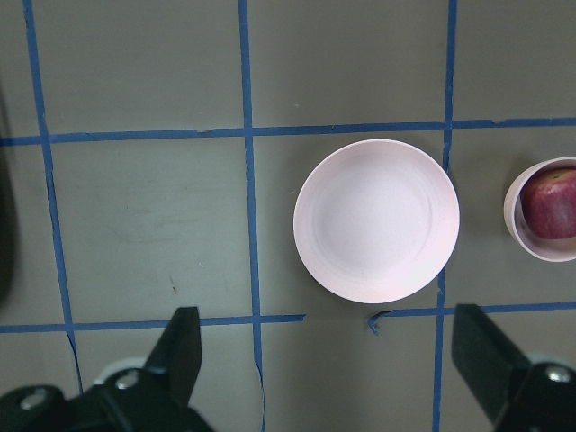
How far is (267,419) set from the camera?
0.570 m

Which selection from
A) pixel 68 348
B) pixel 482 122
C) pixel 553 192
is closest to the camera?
pixel 553 192

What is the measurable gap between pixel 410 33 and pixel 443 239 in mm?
245

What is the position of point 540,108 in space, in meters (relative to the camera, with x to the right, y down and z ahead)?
(0.295, -0.128, 0.506)

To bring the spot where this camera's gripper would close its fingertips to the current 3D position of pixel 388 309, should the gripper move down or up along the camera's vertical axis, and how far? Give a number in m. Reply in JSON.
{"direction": "down", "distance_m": 0.084}

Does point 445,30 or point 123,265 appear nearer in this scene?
point 445,30

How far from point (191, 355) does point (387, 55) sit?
0.446m

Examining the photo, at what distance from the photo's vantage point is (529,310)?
0.555m

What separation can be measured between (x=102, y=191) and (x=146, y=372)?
0.450 metres

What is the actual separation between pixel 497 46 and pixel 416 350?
0.391m

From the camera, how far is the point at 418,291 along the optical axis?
1.784ft

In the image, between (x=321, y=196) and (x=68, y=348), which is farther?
(x=68, y=348)

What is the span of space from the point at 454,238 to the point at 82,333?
481 millimetres

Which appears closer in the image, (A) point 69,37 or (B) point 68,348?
(A) point 69,37

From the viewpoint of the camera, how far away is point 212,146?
0.501m

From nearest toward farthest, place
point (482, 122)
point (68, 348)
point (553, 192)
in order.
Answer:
point (553, 192), point (482, 122), point (68, 348)

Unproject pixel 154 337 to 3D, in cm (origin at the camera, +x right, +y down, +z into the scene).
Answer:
(-18.2, 15.9, 54.3)

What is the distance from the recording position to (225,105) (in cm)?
49.3

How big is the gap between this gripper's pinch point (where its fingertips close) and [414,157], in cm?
36.9

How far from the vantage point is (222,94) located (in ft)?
1.609

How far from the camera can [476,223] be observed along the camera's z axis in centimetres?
53.0

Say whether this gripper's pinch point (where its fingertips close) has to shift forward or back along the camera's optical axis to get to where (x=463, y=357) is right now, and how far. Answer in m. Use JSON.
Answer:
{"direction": "back", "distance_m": 0.023}

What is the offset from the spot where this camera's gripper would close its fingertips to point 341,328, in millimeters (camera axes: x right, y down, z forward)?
(49, 110, 390)

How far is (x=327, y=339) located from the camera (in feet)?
1.810

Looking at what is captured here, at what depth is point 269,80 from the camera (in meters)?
0.489

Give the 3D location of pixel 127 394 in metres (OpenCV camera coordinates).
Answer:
(-0.038, 0.040, 0.094)

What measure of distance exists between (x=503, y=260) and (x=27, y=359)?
62.7 centimetres
